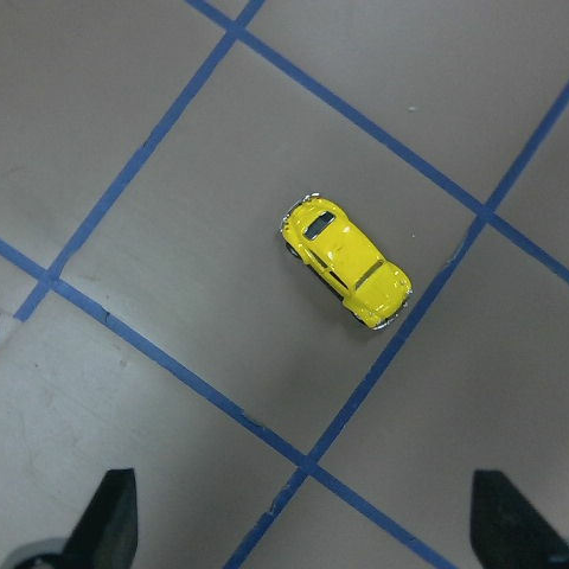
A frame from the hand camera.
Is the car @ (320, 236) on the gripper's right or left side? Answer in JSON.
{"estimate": "right"}
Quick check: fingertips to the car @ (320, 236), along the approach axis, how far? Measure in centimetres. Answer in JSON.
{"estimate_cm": 24.5}
